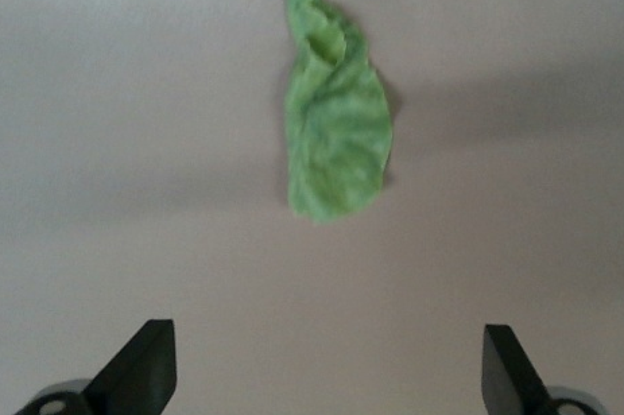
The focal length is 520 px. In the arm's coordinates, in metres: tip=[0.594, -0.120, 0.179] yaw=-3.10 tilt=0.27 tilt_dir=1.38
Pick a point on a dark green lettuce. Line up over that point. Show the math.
Dark green lettuce: pixel (332, 123)
Going straight down, the gripper lands at: (362, 158)
Error right in the picture ≈ -0.019 m
Error up in the picture ≈ 0.022 m
Picture right, in the arm's axes = (cos(yaw), sin(yaw)) = (cos(-3.10), sin(-3.10)) = (-0.999, -0.042)
Picture up, in the arm's axes = (-sin(yaw), cos(yaw)) = (0.042, -0.999)
Move = error right × picture right + error up × picture up = -0.019 × (-0.999, -0.042) + 0.022 × (0.042, -0.999) = (0.020, -0.021) m
Target = tip + move = (0.594, -0.120) + (0.020, -0.021) = (0.614, -0.141) m
Length of the move = √(0.020² + (-0.021)²) = 0.029 m
Already lined up (within 0.02 m)? 0.029 ≥ 0.02, so no
